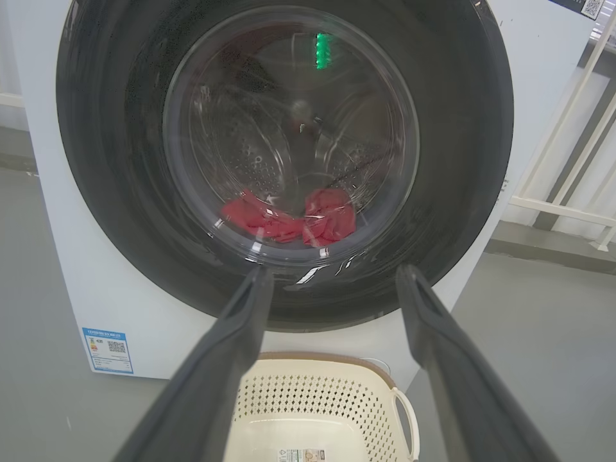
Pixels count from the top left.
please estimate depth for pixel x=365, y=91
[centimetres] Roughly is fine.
37
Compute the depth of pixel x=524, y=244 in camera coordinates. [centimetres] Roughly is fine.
134
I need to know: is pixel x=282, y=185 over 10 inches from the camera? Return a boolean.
True
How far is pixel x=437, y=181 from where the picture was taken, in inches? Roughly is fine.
14
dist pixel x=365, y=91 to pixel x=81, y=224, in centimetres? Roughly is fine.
40
